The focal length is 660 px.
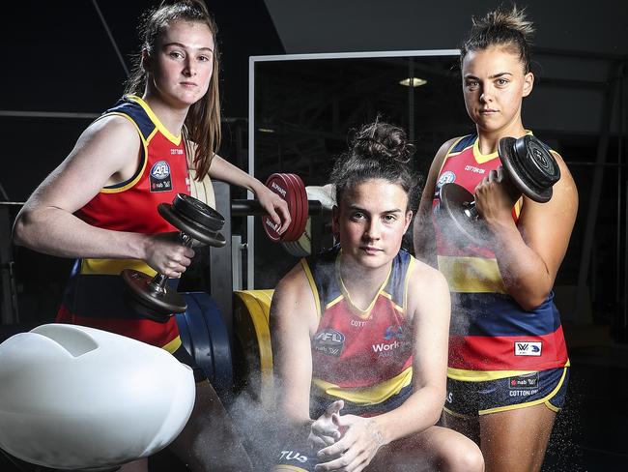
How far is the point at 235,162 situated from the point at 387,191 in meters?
2.43

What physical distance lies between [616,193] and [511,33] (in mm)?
2851

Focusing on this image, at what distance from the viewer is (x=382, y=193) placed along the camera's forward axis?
79cm

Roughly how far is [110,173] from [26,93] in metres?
2.62

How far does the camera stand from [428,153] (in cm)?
129

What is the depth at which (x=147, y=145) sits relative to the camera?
0.80 m

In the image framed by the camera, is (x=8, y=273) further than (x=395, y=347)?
Yes

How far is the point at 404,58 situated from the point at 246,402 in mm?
2189

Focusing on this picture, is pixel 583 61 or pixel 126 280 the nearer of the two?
pixel 126 280

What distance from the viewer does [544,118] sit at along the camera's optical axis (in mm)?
2715

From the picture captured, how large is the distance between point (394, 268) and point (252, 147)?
87.9 inches

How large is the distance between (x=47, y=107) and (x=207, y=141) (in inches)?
97.2

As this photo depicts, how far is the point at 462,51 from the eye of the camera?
831mm

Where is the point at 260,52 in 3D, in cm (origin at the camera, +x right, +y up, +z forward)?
(-26, 87, 316)

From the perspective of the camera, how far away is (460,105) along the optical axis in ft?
9.11

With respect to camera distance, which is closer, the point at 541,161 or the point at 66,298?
the point at 541,161

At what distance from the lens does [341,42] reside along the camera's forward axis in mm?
3135

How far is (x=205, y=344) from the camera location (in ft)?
3.53

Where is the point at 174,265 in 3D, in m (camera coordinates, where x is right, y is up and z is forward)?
(-0.15, -0.03, 0.73)

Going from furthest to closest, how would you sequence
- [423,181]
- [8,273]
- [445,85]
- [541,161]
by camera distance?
[445,85] → [8,273] → [423,181] → [541,161]

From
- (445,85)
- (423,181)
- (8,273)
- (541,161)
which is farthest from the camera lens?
(445,85)

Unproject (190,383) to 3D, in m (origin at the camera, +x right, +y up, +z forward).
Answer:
(-0.13, -0.16, 0.70)

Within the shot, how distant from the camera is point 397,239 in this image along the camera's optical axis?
2.58 feet
